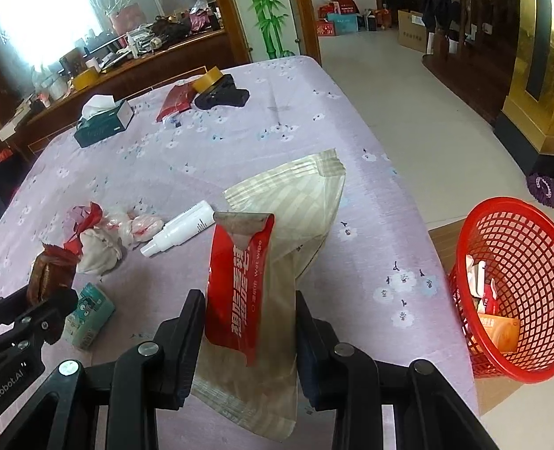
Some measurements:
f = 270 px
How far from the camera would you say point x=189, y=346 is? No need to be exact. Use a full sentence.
From the look of it, point x=189, y=346 is 8 centimeters from the camera.
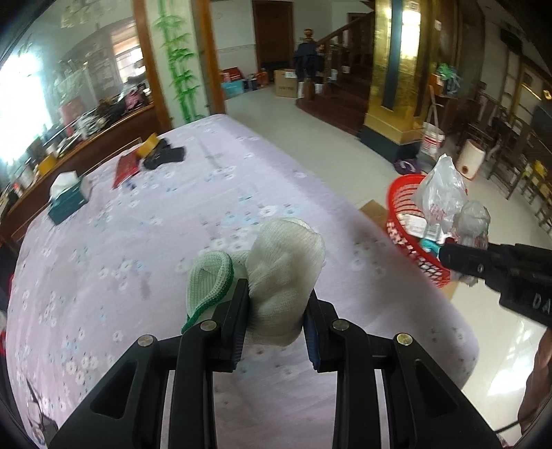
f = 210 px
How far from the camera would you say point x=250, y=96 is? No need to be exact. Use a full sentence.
From the look of it, point x=250, y=96 is 324 centimeters from the camera.
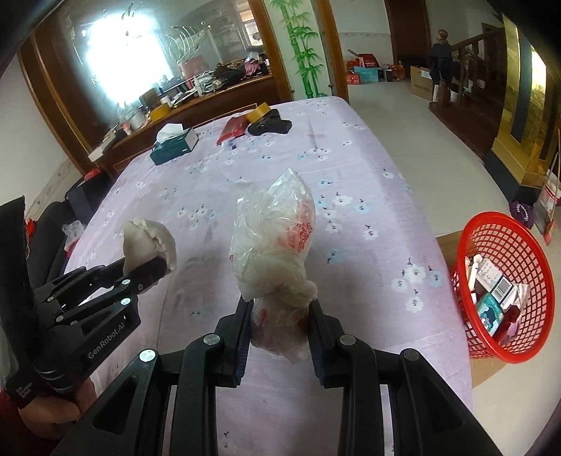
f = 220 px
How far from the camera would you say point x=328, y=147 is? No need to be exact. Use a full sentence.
From the look of it, point x=328, y=147 is 39 centimeters from the camera.
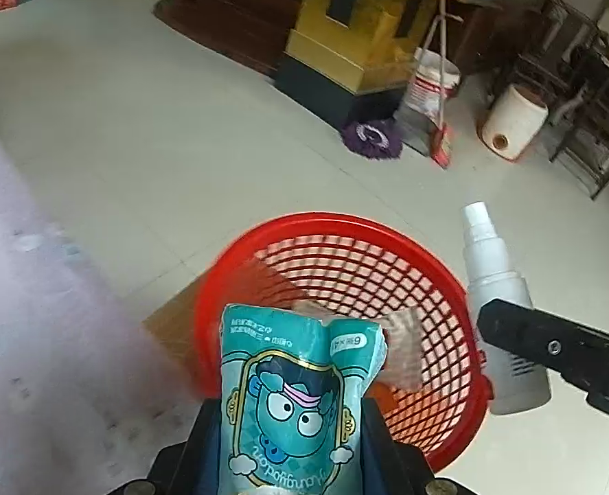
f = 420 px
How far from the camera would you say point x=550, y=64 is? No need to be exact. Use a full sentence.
From the look of it, point x=550, y=64 is 235 centimeters from the camera.
